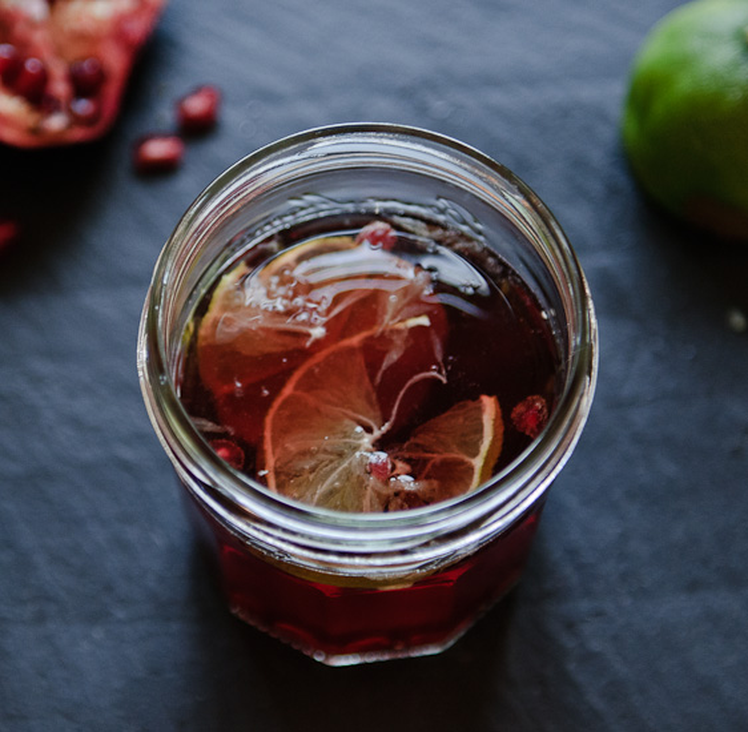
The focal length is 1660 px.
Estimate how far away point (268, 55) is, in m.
0.400
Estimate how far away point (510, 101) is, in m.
0.397
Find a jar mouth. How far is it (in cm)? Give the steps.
Location: (338, 523)
Endpoints: (139, 344), (594, 360)
Span in pixels = sqrt((594 - 139)**2 + (360 - 344)**2) = 455 px
Real span ~ 7.9 cm
Distance = focal length * real span / span in pixels = 1660 * 7.9 / 455 = 28.8 cm
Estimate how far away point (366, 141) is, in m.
0.320
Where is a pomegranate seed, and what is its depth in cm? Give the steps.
Location: (159, 153)
Endpoints: (133, 161), (184, 145)
Span in pixels = sqrt((184 - 133)**2 + (161 - 145)**2) = 53 px
Real span ~ 1.2 cm
Distance = focal length * real span / span in pixels = 1660 * 1.2 / 53 = 37.6 cm
